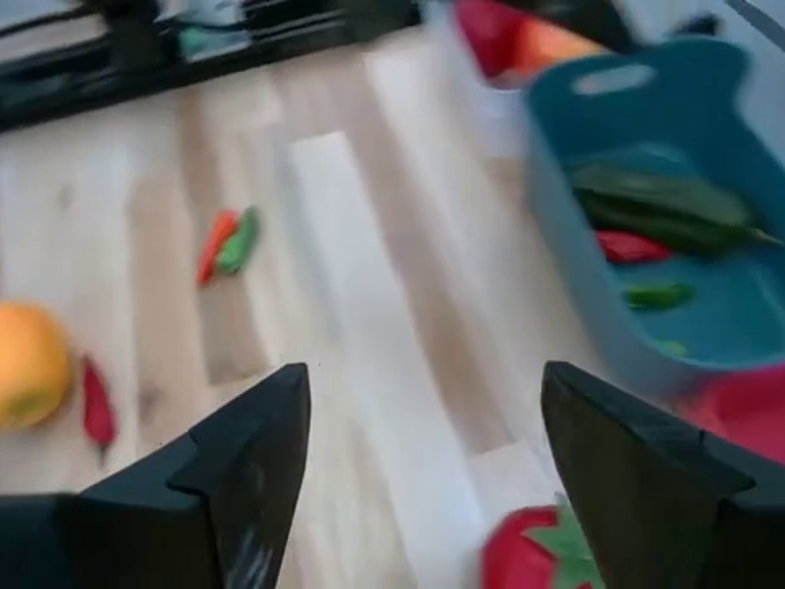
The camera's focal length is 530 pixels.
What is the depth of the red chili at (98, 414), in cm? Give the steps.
Physical span ≈ 4.9 cm
Opposite edges: (97, 368), (100, 451)
Apparent span = √((100 − 97)² + (451 − 368)²) = 83 px
Depth = focal length × physical span ÷ apparent span = 530 × 4.9 ÷ 83 = 31.3 cm
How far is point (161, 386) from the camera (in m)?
0.324
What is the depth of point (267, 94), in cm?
45.1
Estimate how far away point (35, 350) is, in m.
0.295
